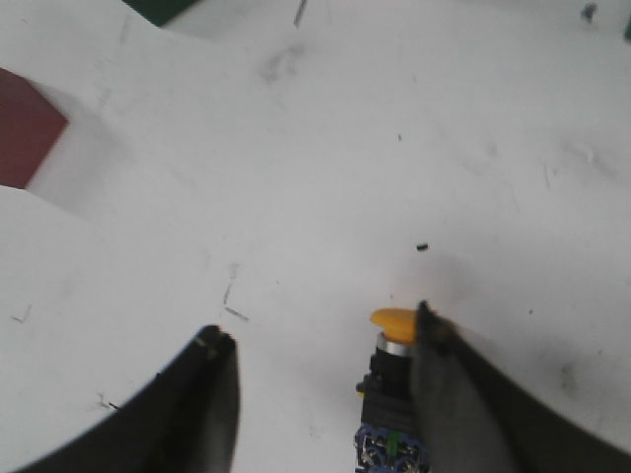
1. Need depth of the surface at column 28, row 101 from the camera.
12.6 inches
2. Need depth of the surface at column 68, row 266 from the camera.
13.0 inches
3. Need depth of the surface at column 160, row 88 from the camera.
12.6 inches
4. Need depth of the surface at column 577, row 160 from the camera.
9.6 inches
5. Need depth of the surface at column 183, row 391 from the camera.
3.3 inches
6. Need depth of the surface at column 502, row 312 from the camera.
9.8 inches
